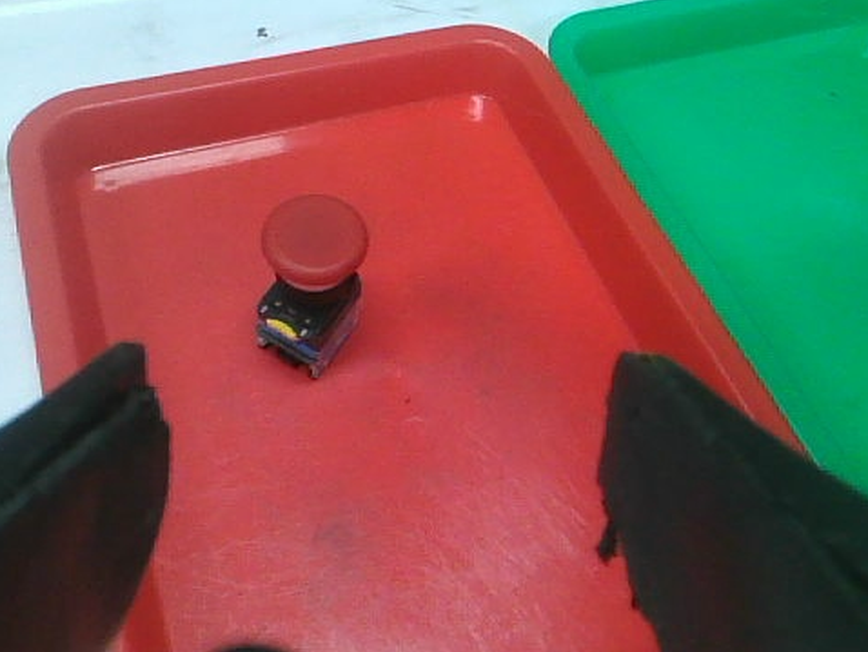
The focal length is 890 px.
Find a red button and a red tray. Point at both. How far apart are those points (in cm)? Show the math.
Red button: at (313, 237), depth ≈ 31.8 cm
Red tray: at (385, 518), depth ≈ 33.2 cm
Difference in the image plane ≈ 10.8 cm
Depth difference = 33.2 − 31.8 = 1.4 cm
Total distance = √(difference in the image plane² + depth difference²) = √(10.8² + 1.4²) = 10.9 cm
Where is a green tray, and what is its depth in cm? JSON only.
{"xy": [789, 118], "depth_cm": 49.1}
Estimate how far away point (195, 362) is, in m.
0.36
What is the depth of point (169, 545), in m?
0.32
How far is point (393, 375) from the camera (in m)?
0.37
